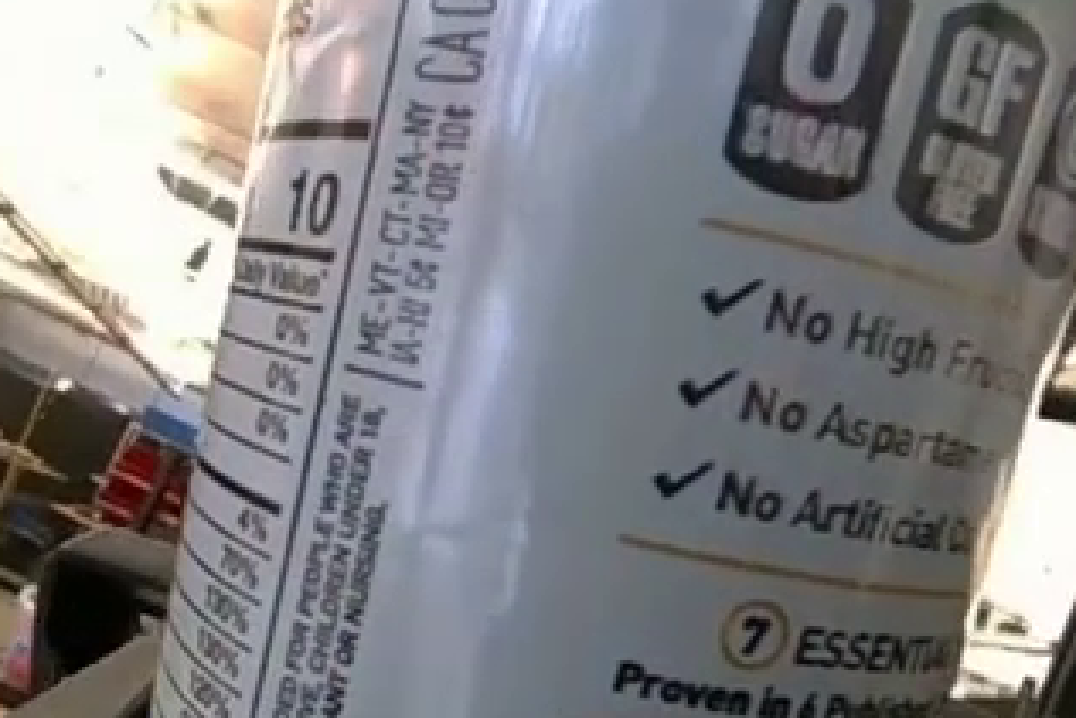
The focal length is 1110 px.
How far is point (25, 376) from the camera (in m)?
5.204
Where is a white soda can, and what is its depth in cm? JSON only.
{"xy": [692, 113], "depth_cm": 5.8}
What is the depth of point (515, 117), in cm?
6.1
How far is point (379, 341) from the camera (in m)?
0.064
